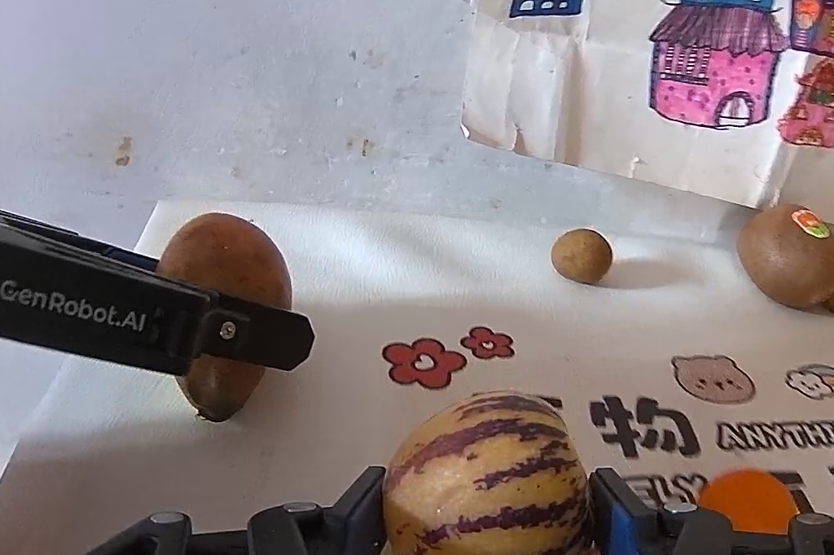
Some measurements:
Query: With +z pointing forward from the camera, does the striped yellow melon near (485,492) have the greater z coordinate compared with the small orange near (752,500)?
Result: No.
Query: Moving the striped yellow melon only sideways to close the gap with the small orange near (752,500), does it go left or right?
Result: Right.
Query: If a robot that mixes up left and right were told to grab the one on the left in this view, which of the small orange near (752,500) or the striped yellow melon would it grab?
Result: The small orange.
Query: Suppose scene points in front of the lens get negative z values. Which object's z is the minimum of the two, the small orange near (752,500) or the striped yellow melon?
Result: The small orange.
